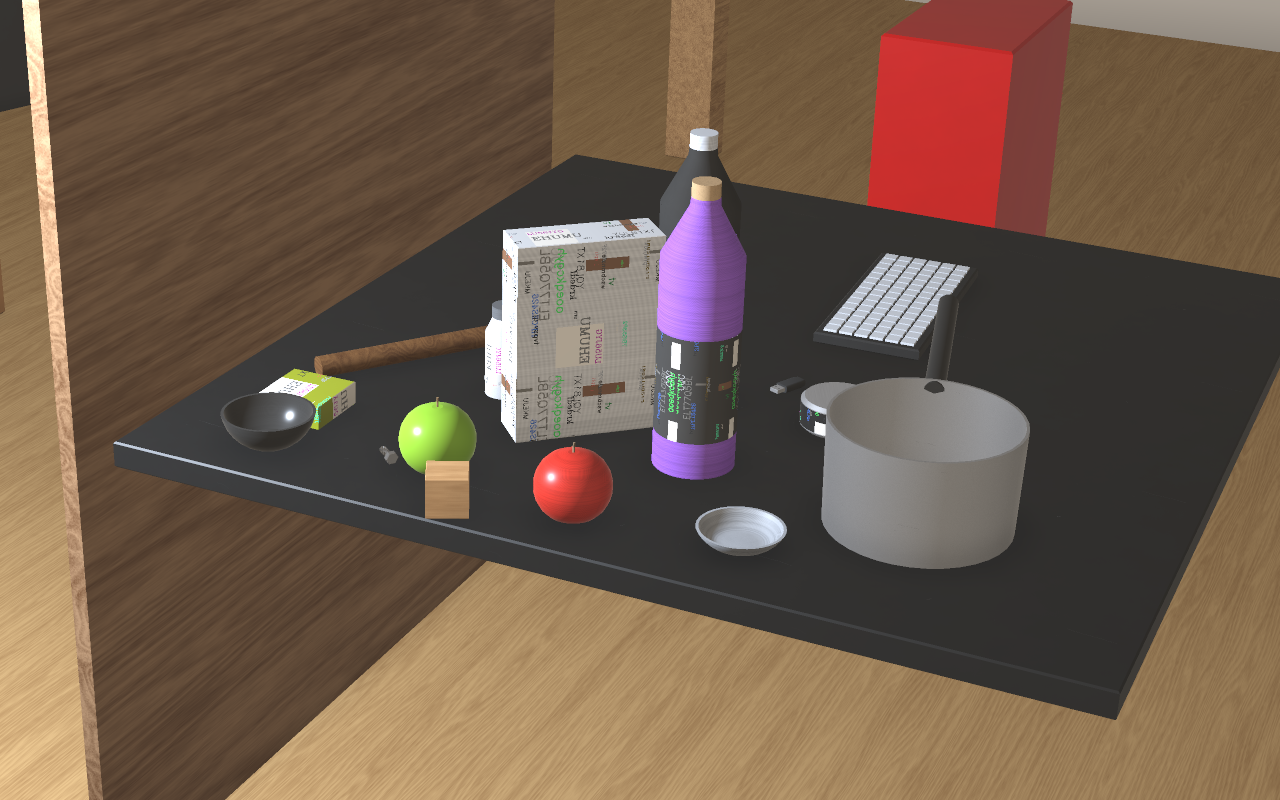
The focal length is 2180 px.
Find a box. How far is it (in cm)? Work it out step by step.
Position in the image: (579, 328)
Edge pixels: (582, 434), (584, 223)
Size in pixels = √((584 − 582)² + (434 − 223)²) = 211 px
True size ≈ 23.0 cm
Depth = focal length × true size / size in pixels = 2180 × 23.0 / 211 = 237.6 cm
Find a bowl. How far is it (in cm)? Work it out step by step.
Position in the image: (268, 420)
Edge pixels: (223, 422), (312, 422)
Size in pixels = 312 − 223 = 89 px
True size ≈ 9.3 cm
Depth = focal length × true size / size in pixels = 2180 × 9.3 / 89 = 227.8 cm
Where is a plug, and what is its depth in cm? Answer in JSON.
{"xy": [788, 385], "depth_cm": 247.3}
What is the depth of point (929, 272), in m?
2.79
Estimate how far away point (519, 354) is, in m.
2.29
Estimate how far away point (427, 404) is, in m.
2.24
